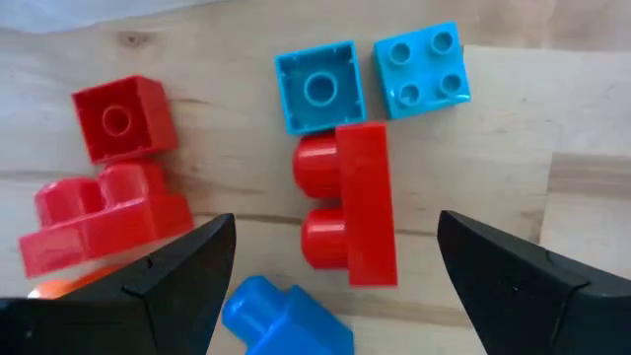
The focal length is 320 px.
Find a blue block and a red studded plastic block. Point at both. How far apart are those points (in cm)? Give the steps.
Blue block: pixel (419, 63), depth ≈ 12.5 cm
Red studded plastic block: pixel (110, 213), depth ≈ 13.2 cm
Difference across the image ≈ 13.9 cm
Depth difference = 13.2 - 12.5 = 0.7 cm
Distance = √(difference across the image² + depth difference²) = √(13.9² + 0.7²) = 13.9 cm
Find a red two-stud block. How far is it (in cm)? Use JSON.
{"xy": [340, 158], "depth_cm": 12.0}
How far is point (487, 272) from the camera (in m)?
0.081
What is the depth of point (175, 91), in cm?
15.6
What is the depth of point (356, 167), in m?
0.120
